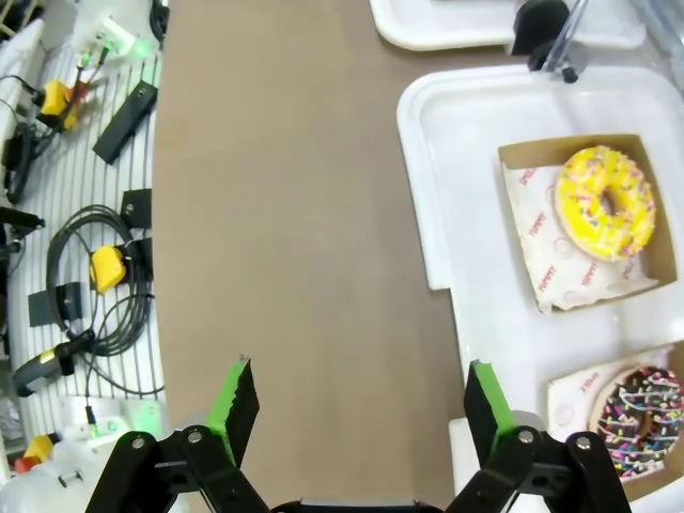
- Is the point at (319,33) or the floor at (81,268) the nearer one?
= point at (319,33)
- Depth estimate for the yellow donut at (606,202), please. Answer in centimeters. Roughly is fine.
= 26
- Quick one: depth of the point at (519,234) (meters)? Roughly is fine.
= 0.27
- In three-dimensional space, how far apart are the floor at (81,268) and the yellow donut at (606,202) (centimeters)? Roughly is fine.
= 70
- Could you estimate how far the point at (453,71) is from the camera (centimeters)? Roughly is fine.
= 29
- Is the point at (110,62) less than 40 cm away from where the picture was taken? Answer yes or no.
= No.
